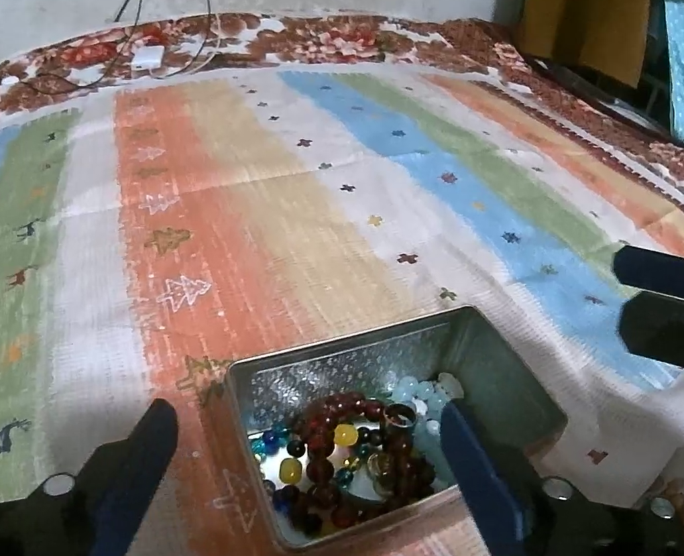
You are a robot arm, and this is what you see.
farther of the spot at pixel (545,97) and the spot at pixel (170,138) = The spot at pixel (545,97).
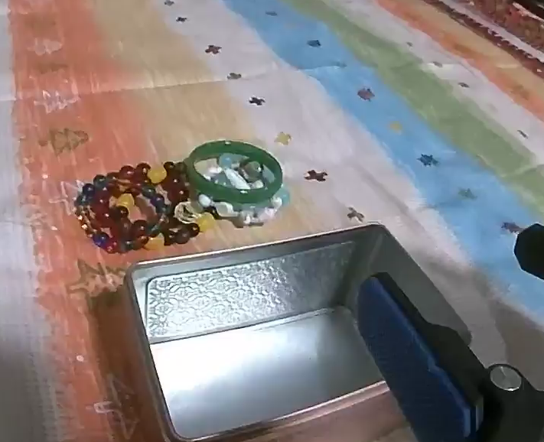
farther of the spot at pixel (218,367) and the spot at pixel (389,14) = The spot at pixel (389,14).
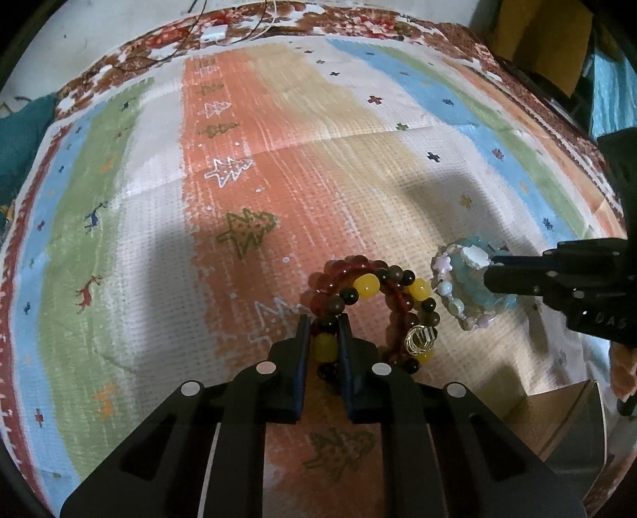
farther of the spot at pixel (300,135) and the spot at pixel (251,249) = The spot at pixel (300,135).
